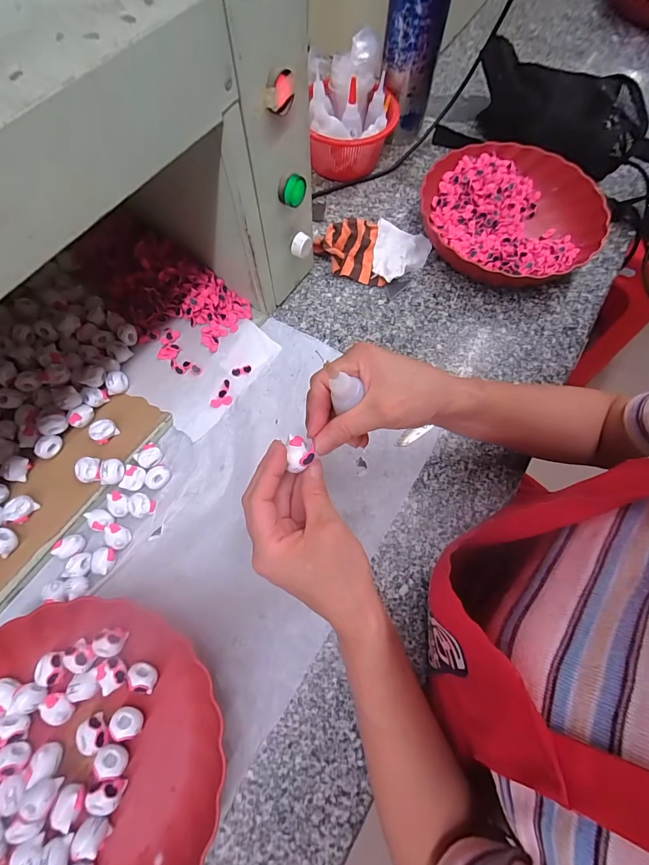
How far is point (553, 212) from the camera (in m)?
0.491
